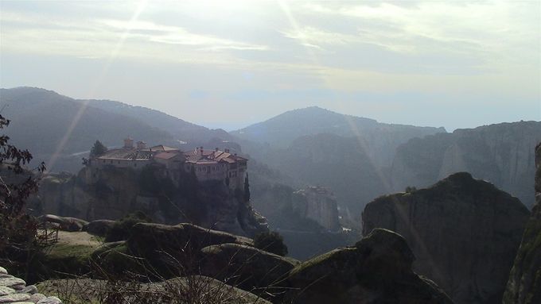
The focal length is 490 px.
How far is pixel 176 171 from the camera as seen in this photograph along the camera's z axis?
6544 centimetres

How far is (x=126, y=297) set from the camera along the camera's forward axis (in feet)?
28.7

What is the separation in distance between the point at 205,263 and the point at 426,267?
25.5m

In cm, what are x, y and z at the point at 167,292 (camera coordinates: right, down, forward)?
(-171, 234, 822)

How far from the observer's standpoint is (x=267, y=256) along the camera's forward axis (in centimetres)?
1814

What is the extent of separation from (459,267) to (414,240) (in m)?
3.90

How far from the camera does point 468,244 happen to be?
37938 mm

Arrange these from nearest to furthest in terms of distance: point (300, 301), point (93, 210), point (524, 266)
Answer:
1. point (300, 301)
2. point (524, 266)
3. point (93, 210)

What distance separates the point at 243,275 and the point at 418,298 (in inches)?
239

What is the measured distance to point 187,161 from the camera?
6681cm

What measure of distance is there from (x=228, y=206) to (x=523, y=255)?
43.8 m

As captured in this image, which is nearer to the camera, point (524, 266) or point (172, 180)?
point (524, 266)

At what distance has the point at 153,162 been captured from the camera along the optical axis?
63594 mm

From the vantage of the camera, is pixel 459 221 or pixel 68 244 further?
pixel 459 221

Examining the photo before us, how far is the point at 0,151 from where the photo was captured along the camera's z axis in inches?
488

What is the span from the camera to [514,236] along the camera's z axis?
36.5 m

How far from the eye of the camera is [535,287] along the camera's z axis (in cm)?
2281

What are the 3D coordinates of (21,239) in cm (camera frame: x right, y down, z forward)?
(-848, 299, 1688)

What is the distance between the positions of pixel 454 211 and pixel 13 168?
3385 cm

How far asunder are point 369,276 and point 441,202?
24.9 m

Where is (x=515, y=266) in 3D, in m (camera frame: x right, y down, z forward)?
(13.16, 6.14, 26.53)

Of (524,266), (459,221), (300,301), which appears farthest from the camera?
(459,221)

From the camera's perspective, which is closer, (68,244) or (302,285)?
(302,285)
